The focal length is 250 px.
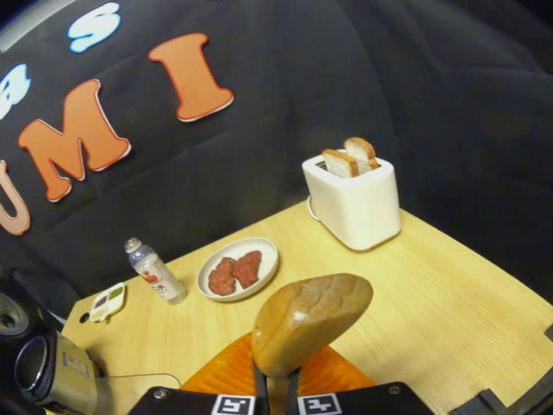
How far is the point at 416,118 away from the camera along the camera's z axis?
0.617m

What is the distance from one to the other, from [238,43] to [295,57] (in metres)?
0.174

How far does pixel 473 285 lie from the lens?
0.878 ft

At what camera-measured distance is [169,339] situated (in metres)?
0.402

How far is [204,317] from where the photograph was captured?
437 mm

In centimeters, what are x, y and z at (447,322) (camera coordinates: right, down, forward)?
(23.6, 17.3, 24.1)

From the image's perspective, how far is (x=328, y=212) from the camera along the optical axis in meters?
0.498

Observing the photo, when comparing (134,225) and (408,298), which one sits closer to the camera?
(408,298)

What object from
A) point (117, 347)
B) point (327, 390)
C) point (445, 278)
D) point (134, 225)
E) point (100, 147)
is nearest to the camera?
point (327, 390)

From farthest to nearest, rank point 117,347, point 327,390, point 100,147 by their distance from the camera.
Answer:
point 100,147
point 117,347
point 327,390

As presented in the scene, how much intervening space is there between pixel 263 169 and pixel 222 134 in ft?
0.559

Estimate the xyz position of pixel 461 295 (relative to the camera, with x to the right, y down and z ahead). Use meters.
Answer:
(0.275, 0.142, 0.266)

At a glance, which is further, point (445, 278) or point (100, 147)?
point (100, 147)

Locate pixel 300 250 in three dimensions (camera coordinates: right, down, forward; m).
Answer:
(0.053, 0.108, 0.535)

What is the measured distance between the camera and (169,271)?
1.652ft

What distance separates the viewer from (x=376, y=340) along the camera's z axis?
271 millimetres

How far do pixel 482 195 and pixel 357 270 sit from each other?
0.489 meters

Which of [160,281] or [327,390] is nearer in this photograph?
[327,390]

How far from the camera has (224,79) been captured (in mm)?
596

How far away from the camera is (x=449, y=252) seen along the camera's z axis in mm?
349

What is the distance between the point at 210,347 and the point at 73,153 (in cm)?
70.7

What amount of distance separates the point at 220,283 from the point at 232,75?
2.028 ft

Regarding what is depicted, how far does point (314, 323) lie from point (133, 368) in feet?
1.706
